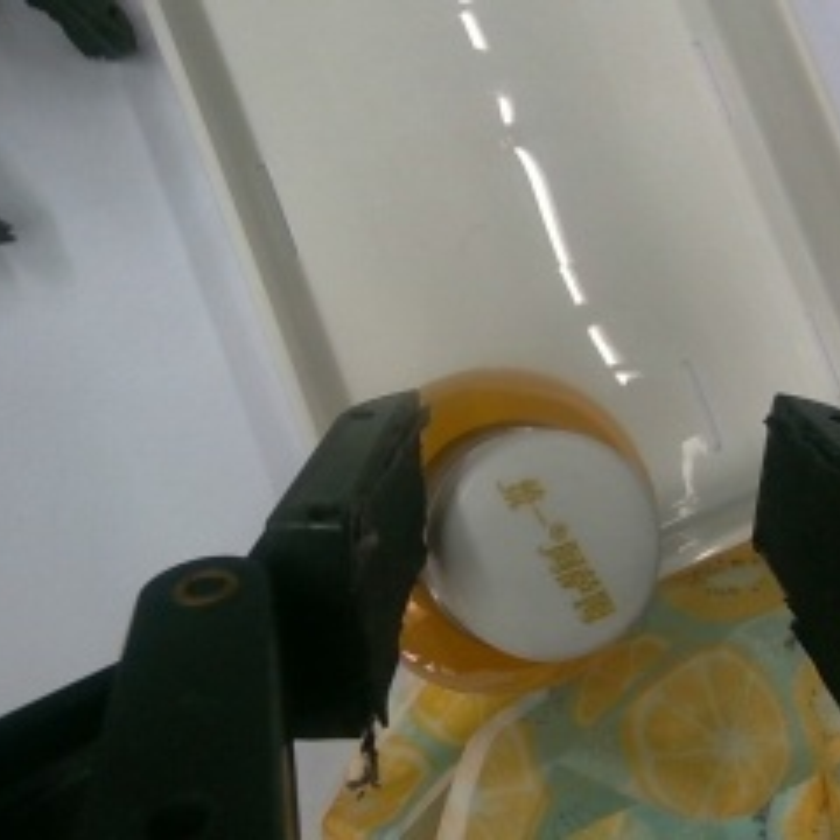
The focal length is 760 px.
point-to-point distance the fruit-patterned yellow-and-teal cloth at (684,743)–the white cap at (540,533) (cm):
11.5
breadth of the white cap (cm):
3.2
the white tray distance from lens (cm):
27.7
